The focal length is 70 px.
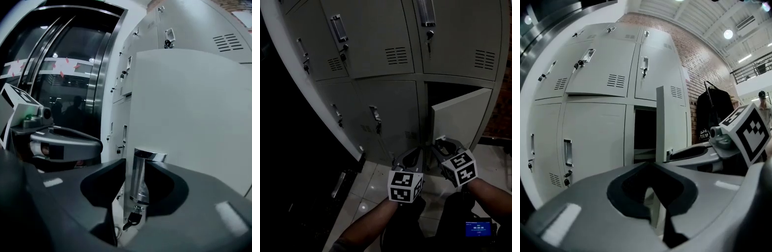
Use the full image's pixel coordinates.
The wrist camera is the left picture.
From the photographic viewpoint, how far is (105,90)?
0.730m

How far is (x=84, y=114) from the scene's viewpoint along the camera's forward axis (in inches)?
32.01

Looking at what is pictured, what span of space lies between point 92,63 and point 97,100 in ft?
1.826

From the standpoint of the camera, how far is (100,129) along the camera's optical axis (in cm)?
76.2

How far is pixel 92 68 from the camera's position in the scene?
76.9 centimetres

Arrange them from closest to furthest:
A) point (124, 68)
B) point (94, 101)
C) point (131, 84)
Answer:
point (131, 84), point (124, 68), point (94, 101)

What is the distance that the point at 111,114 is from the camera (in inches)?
29.40

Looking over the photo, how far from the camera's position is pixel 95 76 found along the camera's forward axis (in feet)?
2.601

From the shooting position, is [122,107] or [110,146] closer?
[122,107]

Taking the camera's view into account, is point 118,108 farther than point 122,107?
Yes

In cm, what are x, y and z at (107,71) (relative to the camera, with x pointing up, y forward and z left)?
(59.0, 70.3, 21.5)

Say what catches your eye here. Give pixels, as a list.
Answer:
- locker door [196,108]

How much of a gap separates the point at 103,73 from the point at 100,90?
7.87 inches

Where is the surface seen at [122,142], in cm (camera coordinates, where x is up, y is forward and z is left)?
(-10.5, 47.9, 2.7)

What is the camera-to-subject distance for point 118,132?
542 millimetres

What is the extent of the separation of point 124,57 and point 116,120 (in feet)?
1.918

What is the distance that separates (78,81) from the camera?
75.0 cm

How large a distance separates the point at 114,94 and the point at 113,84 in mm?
144
